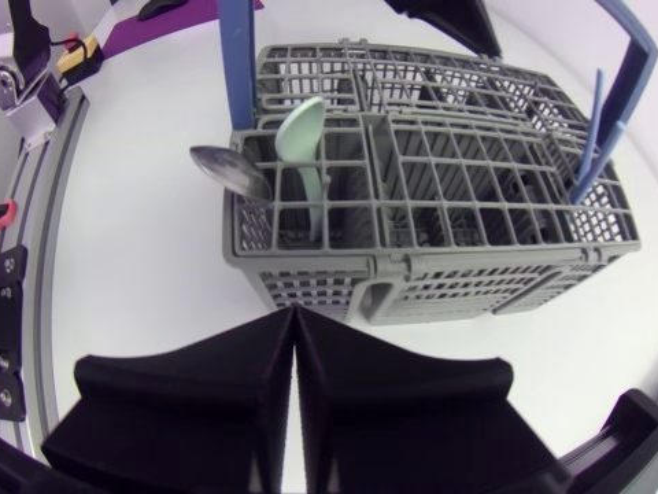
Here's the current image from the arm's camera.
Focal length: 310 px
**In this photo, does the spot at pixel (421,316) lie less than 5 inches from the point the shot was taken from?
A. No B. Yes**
A. No

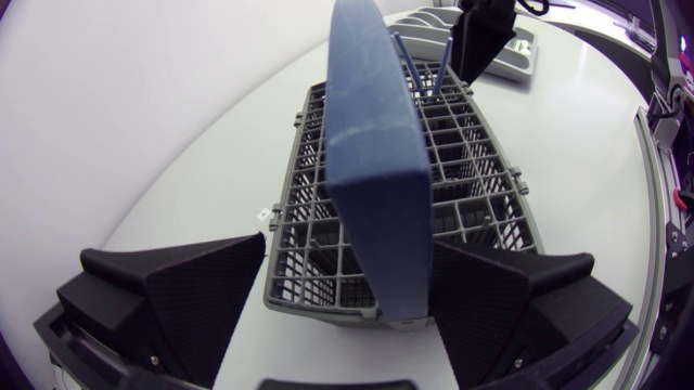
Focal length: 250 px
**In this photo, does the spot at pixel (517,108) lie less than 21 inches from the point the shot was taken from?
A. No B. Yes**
B. Yes

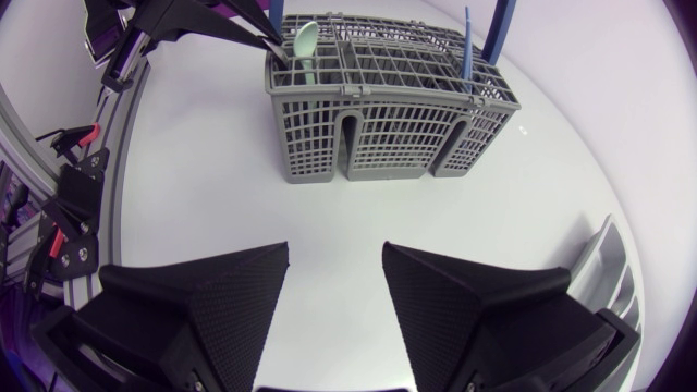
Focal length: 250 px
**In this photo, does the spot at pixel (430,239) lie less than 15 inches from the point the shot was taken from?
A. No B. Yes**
B. Yes

